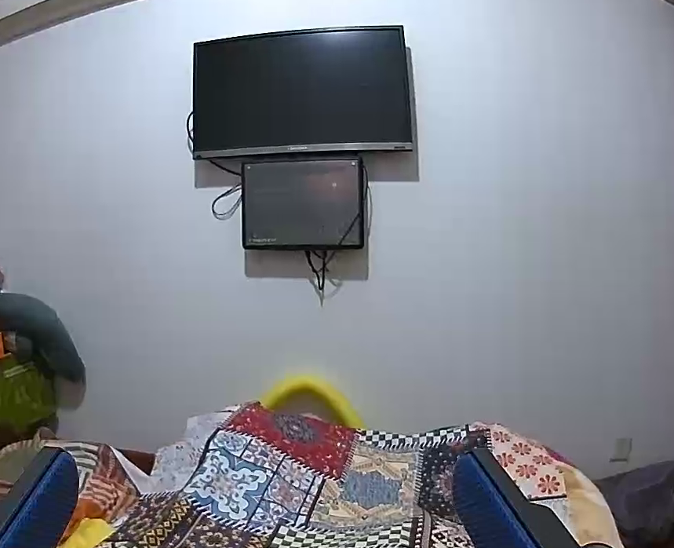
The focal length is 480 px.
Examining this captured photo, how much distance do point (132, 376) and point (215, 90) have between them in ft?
3.59

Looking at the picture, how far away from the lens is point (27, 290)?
5.622ft

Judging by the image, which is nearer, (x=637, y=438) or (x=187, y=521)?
(x=187, y=521)

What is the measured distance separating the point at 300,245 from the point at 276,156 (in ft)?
1.00

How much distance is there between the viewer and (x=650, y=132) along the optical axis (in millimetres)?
1468

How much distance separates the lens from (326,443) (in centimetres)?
93.7

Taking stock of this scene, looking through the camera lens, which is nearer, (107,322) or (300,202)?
(300,202)

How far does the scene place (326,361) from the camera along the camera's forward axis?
1.62 metres

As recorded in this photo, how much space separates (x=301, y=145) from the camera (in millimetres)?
1524

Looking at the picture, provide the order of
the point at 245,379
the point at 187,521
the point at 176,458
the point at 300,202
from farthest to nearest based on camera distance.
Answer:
the point at 245,379 > the point at 300,202 > the point at 176,458 > the point at 187,521

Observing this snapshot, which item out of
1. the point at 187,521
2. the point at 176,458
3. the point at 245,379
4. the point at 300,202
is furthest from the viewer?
the point at 245,379

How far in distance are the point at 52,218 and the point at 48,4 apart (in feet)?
3.12

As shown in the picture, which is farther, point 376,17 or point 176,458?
point 376,17

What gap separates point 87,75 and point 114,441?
1.50 metres

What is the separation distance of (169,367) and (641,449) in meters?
1.86

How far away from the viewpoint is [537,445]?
0.87 metres

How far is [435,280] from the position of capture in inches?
62.03

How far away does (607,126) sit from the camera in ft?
4.88

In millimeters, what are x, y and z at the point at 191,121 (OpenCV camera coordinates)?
(-502, -555, 1621)

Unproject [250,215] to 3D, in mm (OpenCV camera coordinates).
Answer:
(-275, -191, 1547)

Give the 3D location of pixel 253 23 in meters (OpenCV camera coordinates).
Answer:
(-0.270, -0.920, 1.585)

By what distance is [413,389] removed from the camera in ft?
5.25

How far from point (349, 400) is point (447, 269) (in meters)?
0.55
